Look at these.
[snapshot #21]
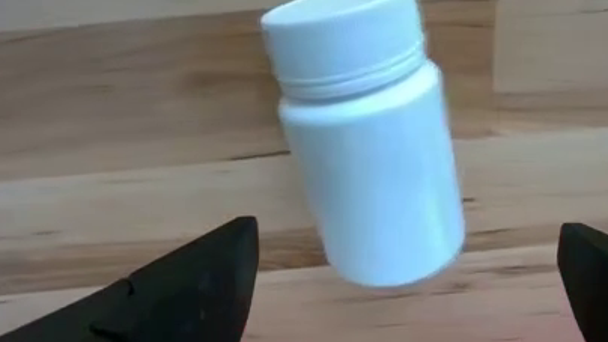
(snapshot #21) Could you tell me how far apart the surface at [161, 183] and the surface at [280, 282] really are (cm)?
5 centimetres.
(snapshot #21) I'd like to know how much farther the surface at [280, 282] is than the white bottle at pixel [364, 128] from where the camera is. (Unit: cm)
7 centimetres.
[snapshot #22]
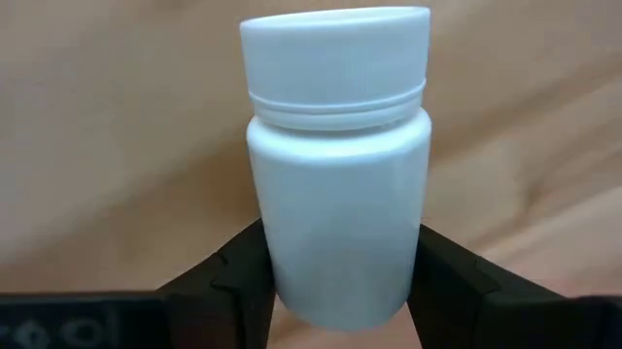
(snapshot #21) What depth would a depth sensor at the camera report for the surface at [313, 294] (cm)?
18 centimetres.
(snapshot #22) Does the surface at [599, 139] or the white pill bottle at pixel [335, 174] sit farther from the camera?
The surface at [599, 139].
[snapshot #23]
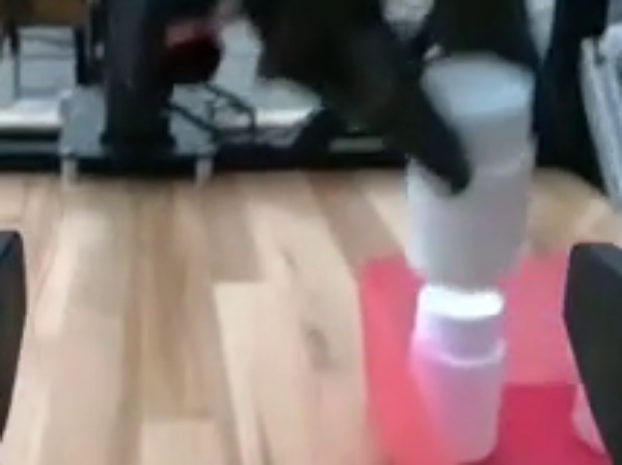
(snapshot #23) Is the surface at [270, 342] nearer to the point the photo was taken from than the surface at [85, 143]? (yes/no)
Yes.
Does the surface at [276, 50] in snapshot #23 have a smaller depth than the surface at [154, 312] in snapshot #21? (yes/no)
No.
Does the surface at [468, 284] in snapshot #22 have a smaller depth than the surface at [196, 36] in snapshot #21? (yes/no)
Yes.
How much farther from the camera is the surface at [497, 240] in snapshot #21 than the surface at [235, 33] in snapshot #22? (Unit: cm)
8 centimetres.
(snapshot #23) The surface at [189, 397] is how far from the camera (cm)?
47 centimetres.
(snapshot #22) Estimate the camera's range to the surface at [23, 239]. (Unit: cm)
10 centimetres.
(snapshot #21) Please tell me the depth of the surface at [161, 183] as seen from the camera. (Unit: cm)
16 centimetres.
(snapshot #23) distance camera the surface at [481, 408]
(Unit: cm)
42 centimetres.
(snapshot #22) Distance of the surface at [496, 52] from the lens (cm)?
10 centimetres.
